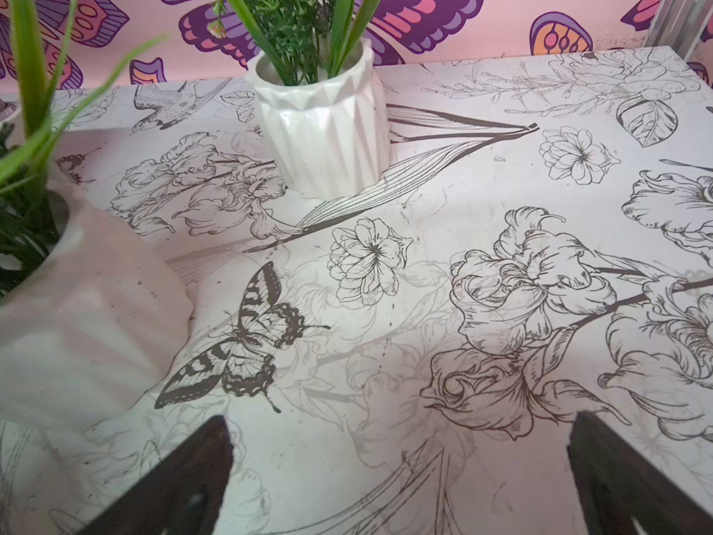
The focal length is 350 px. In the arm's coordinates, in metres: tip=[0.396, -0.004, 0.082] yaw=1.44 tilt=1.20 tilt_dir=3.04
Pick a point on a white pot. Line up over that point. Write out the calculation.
White pot: at (57, 357)
Spot straight below the gripper: (412, 485)
Gap right in the picture ≈ -0.140 m
Gap up in the picture ≈ 0.033 m
Picture right, in the arm's axes = (cos(yaw), sin(yaw)) = (cos(1.44), sin(1.44)) = (0.130, 0.991)
Picture up, in the arm's axes = (-sin(yaw), cos(yaw)) = (-0.991, 0.130)
Move = gap right × picture right + gap up × picture up = -0.140 × (0.130, 0.991) + 0.033 × (-0.991, 0.130) = (-0.051, -0.134) m
Target = tip + move = (0.396, -0.004) + (-0.051, -0.134) = (0.345, -0.138) m
Length of the move = √((-0.051)² + (-0.134)²) = 0.143 m
Lined up already (within 0.02 m)? 0.143 ≥ 0.02, so no
